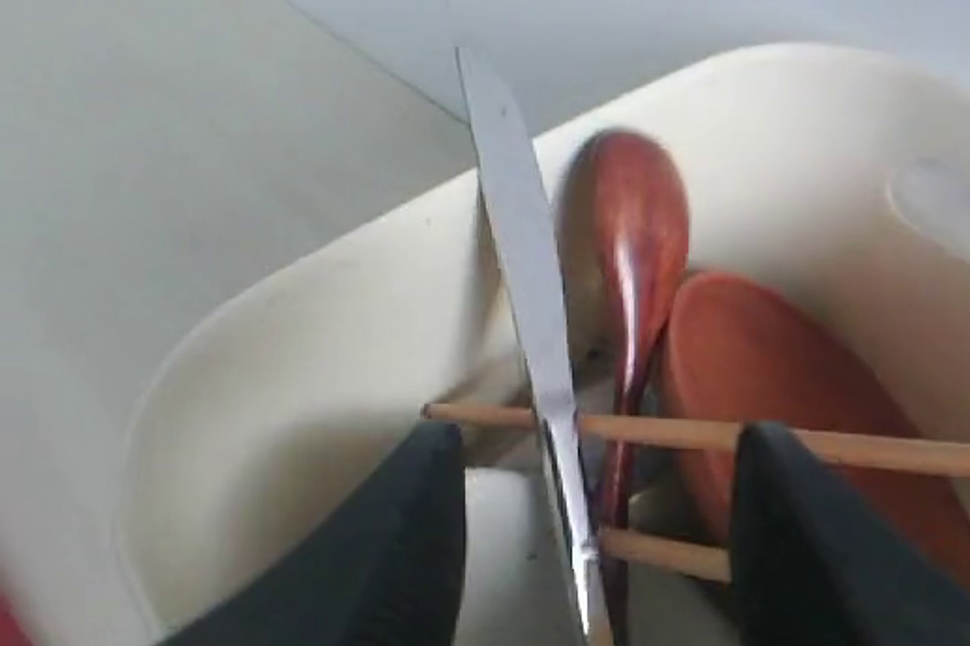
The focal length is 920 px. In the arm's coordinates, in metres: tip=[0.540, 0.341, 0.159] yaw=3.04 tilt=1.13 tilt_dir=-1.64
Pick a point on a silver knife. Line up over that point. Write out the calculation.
Silver knife: at (528, 307)
Going straight down, the gripper lands: below the picture
Error right in the picture: about -0.020 m
Error up in the picture: about 0.091 m
Picture right, in the arm's axes = (cos(yaw), sin(yaw)) = (cos(3.04), sin(3.04)) = (-0.995, 0.101)
Picture up, in the arm's axes = (-sin(yaw), cos(yaw)) = (-0.101, -0.995)
Move = error right * picture right + error up * picture up = -0.020 * (-0.995, 0.101) + 0.091 * (-0.101, -0.995) = (0.011, -0.093) m
Goal = tip + move = (0.540, 0.341) + (0.011, -0.093) = (0.551, 0.248) m
Distance to move = sqrt(0.011^2 + (-0.093)^2) = 0.094 m
Lined up already (within 0.02 m)? 0.094 >= 0.02, so no
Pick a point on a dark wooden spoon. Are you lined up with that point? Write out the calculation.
Dark wooden spoon: at (627, 241)
Going straight down, the gripper lands: below the picture
Error right in the picture: about 0.005 m
Error up in the picture: about 0.117 m
Picture right, in the arm's axes = (cos(yaw), sin(yaw)) = (cos(3.04), sin(3.04)) = (-0.995, 0.101)
Picture up, in the arm's axes = (-sin(yaw), cos(yaw)) = (-0.101, -0.995)
Move = error right * picture right + error up * picture up = 0.005 * (-0.995, 0.101) + 0.117 * (-0.101, -0.995) = (-0.017, -0.116) m
Goal = tip + move = (0.540, 0.341) + (-0.017, -0.116) = (0.523, 0.225) m
Distance to move = sqrt((-0.017)^2 + (-0.116)^2) = 0.117 m
Lined up (within 0.02 m)? 0.117 >= 0.02, so no
